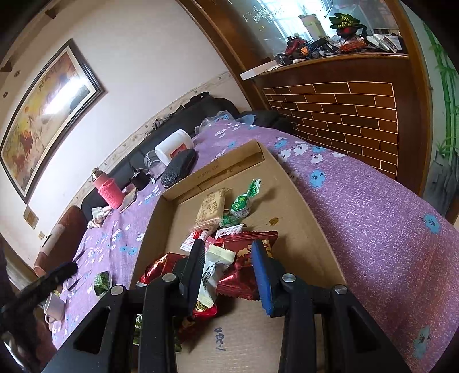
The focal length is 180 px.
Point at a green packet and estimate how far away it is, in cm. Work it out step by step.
Location: (241, 205)
Endpoints: (236, 217), (254, 179)
Apparent size = √((254 - 236)² + (217 - 179)²) = 42 px
Physical size ≈ 5.1 cm
Depth = focal length × physical size / apparent size = 180 × 5.1 / 42 = 21.9 cm
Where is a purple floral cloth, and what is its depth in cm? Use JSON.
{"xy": [362, 198], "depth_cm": 13.2}
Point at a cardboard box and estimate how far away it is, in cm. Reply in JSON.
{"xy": [252, 341], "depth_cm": 10.4}
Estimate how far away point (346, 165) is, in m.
0.171
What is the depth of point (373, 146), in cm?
55.8
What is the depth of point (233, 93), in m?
1.597
